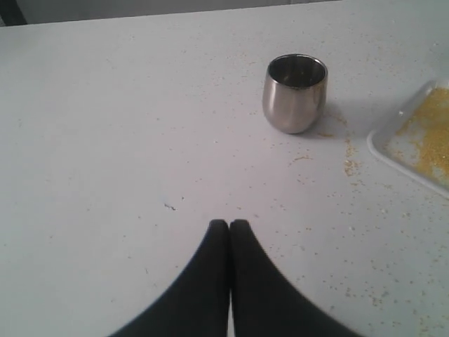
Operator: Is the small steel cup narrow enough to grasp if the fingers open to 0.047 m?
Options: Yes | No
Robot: No
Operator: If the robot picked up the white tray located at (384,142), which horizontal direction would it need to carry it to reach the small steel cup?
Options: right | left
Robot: left
